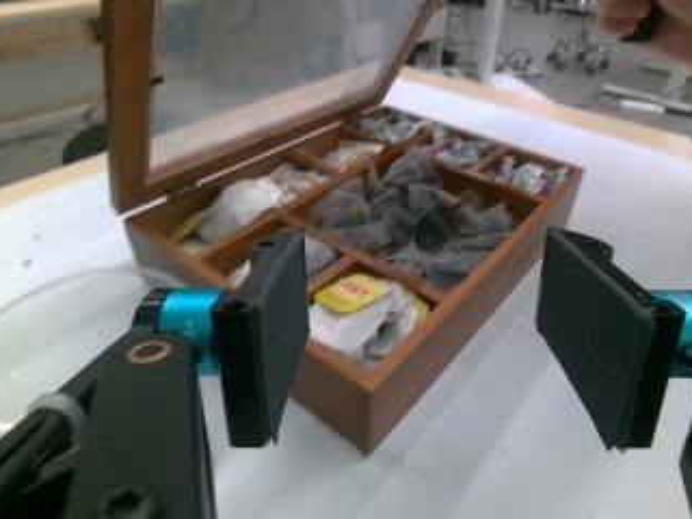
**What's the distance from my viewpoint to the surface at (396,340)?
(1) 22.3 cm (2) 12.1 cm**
1

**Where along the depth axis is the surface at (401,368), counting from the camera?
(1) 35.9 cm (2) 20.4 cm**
2

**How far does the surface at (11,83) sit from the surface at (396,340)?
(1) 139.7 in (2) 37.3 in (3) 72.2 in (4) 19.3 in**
3

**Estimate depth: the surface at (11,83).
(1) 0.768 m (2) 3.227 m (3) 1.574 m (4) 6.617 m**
3

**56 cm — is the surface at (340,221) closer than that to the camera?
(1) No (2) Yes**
2

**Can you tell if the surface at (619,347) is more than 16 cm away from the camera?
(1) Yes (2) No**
2

